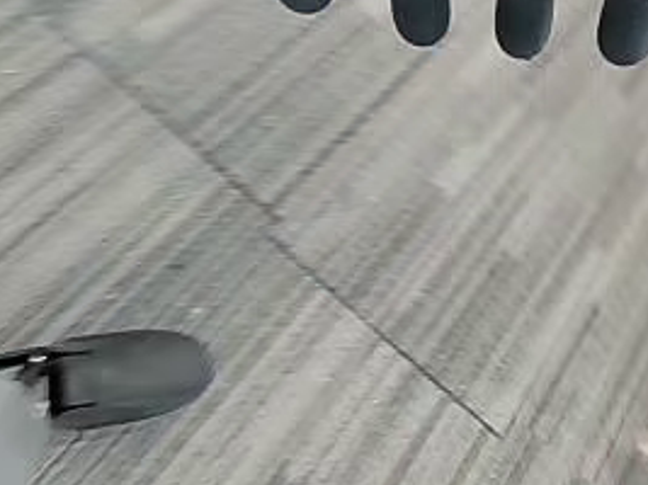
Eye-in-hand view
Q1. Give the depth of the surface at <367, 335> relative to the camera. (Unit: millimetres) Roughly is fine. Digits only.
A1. 688

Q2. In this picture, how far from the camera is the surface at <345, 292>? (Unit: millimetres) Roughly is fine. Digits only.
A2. 695

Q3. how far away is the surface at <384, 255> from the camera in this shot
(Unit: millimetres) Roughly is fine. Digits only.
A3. 722

